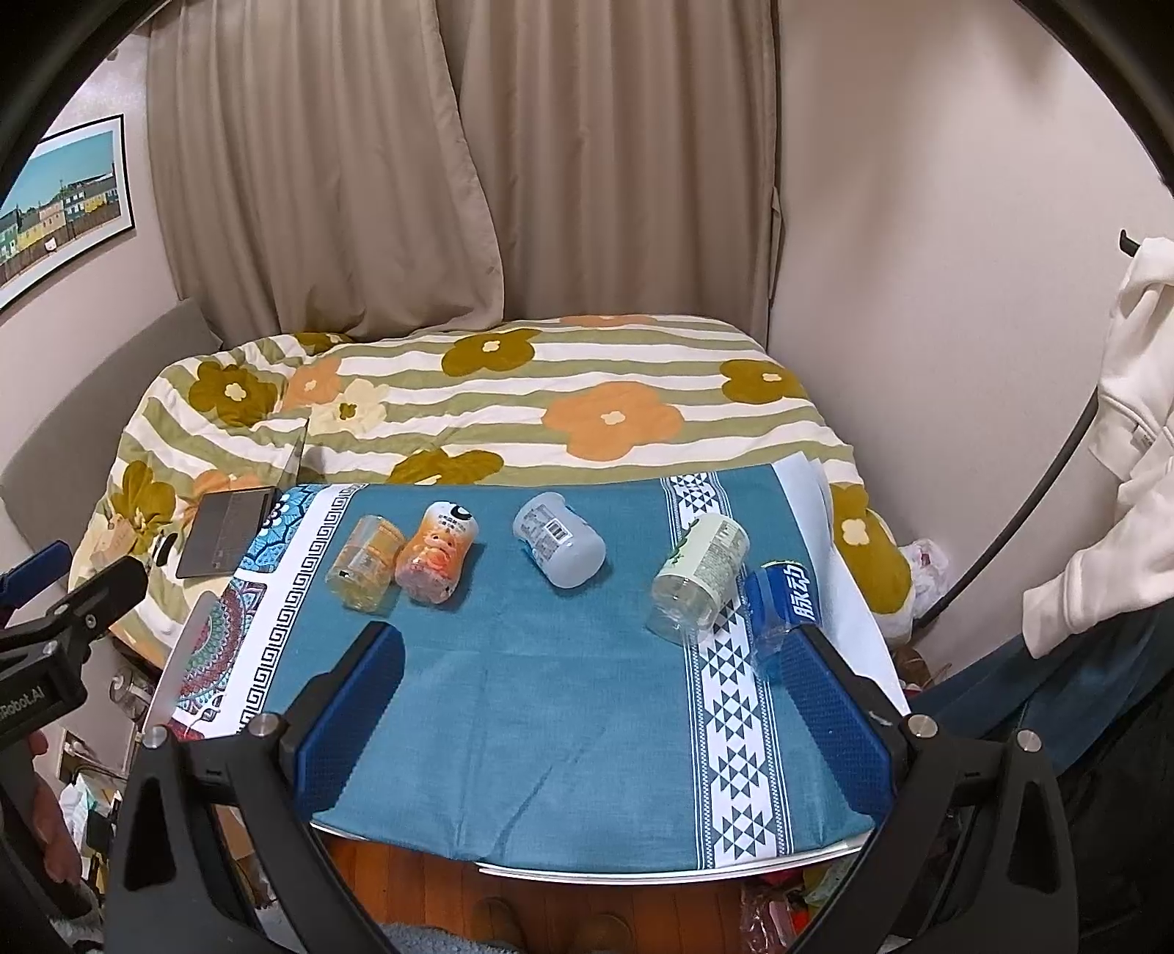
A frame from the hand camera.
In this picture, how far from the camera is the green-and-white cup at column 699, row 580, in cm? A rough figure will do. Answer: 35
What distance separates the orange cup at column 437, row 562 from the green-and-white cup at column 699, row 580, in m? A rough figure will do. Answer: 0.23
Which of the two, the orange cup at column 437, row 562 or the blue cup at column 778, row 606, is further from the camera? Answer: orange cup
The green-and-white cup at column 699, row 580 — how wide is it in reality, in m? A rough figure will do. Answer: 0.07
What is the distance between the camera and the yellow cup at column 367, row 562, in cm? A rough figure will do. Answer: 38
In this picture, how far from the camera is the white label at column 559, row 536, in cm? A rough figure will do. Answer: 39
